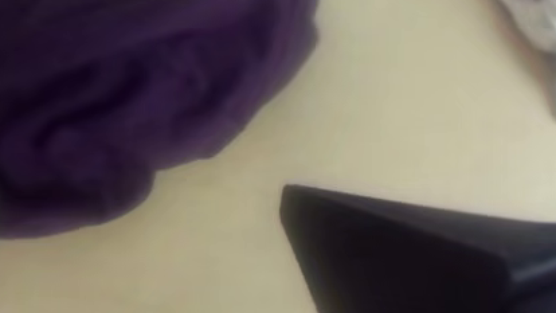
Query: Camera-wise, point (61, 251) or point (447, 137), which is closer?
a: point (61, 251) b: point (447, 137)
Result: a: point (61, 251)
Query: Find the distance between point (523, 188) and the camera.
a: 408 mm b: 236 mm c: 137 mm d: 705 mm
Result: b: 236 mm
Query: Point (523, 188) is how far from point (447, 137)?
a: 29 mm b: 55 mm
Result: b: 55 mm
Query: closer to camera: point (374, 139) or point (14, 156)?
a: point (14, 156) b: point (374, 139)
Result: a: point (14, 156)
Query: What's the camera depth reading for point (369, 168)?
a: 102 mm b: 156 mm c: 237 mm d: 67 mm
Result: c: 237 mm
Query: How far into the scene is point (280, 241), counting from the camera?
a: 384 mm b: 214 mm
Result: b: 214 mm
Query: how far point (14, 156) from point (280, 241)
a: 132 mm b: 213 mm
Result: a: 132 mm
